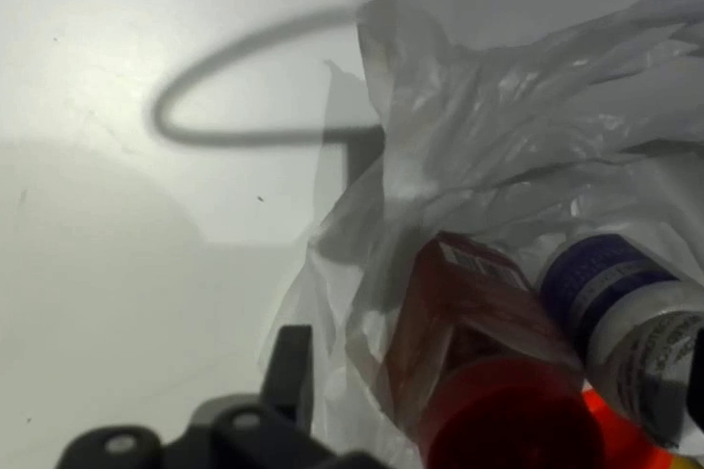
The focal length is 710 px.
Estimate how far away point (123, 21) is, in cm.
22.9
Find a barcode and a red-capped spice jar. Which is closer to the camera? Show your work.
Barcode: pixel (459, 257), depth ≈ 23.1 cm
Red-capped spice jar: pixel (481, 361), depth ≈ 17.9 cm
Depths: 17.9 < 23.1
Answer: red-capped spice jar
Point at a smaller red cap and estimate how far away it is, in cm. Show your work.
Location: (507, 435)
Opposite edges: (416, 441), (597, 426)
Apparent span = √((597 - 416)² + (441 - 426)²) = 182 px
True span ≈ 4.4 cm
Depth = focal length · true span / apparent span = 710 · 4.4 / 182 = 17.2 cm
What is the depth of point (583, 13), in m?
0.24
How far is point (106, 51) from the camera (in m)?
0.23
